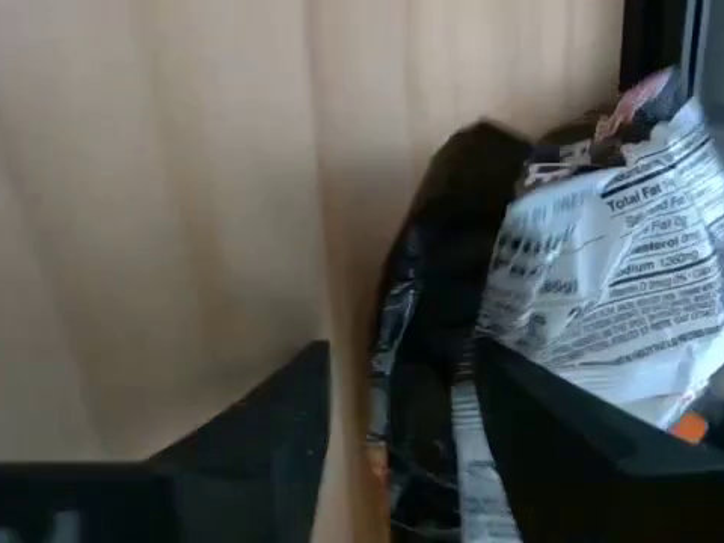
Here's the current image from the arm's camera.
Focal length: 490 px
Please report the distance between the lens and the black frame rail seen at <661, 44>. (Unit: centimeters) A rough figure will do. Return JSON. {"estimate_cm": 16}
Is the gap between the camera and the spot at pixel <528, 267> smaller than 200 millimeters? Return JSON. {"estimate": true}
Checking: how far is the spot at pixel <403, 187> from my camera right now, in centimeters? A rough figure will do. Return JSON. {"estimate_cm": 13}
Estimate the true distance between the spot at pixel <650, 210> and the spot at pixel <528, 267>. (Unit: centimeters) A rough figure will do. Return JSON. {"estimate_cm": 3}
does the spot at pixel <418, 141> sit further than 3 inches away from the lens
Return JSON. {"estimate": true}
